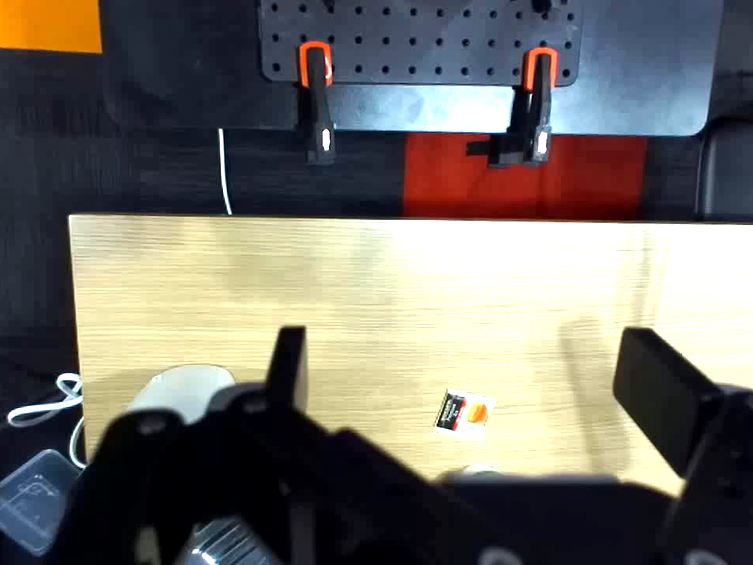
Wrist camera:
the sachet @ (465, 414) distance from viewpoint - 72 cm
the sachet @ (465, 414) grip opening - 6 cm
